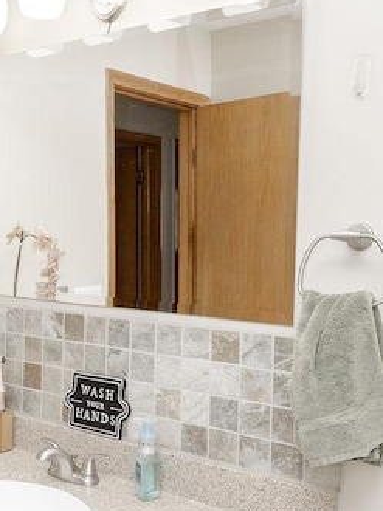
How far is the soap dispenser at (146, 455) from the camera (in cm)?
155.6
